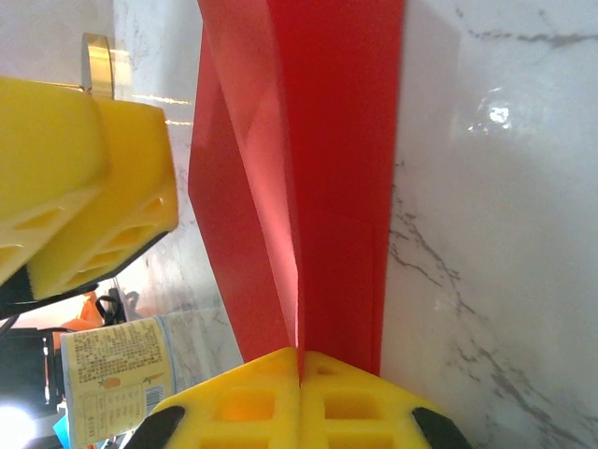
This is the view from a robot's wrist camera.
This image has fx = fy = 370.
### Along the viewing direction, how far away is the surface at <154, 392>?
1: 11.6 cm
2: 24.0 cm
2: 24.0 cm

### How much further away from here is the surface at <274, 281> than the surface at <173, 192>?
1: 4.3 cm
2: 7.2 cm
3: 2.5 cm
1: 4.3 cm

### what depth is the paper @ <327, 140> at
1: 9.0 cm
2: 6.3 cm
1: 9.0 cm

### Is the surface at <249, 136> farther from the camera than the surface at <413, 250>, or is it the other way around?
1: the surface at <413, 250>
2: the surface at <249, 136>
2: the surface at <249, 136>

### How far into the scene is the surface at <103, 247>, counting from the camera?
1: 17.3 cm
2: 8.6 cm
2: 8.6 cm

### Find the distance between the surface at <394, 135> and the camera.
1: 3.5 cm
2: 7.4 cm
2: 7.4 cm

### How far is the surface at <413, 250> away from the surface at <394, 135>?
2.3 cm

